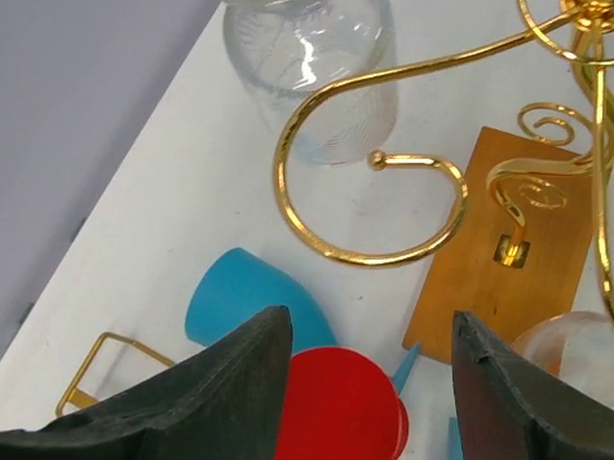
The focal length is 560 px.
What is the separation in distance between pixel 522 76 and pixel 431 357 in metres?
0.287

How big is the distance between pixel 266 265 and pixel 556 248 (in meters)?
0.241

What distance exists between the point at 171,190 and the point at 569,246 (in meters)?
0.373

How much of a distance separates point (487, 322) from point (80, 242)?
387mm

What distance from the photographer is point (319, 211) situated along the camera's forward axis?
0.525 metres

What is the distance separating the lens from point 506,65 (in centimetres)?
53.6

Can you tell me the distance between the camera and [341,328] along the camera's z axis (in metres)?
0.483

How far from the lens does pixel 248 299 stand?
43.5 centimetres

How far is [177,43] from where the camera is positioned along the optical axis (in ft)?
2.014

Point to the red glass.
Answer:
[341, 425]

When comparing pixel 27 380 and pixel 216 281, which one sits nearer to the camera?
pixel 216 281

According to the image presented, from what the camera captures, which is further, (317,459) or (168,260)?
(168,260)

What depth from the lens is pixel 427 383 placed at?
45.2cm

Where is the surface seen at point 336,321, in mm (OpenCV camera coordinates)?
(27, 79, 486)

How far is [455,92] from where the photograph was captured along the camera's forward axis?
53.7 centimetres

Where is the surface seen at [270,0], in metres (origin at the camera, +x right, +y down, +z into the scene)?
(-0.011, -0.074, 0.187)

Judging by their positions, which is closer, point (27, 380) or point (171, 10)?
point (27, 380)

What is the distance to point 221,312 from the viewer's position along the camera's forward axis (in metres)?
0.438
